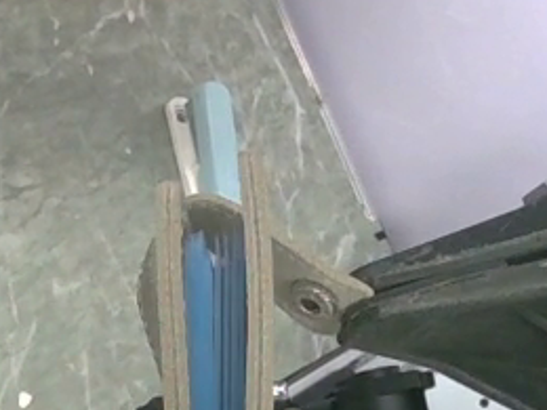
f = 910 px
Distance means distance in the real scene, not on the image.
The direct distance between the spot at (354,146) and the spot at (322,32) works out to 4.7 inches.
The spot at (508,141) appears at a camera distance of 33.8 inches.
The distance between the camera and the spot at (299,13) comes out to 38.0 inches.
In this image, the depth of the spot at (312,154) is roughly 34.1 inches.
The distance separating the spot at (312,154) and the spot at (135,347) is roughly 11.9 inches.
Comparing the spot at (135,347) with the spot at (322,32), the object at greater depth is the spot at (322,32).
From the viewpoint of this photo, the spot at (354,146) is 37.7 inches away.
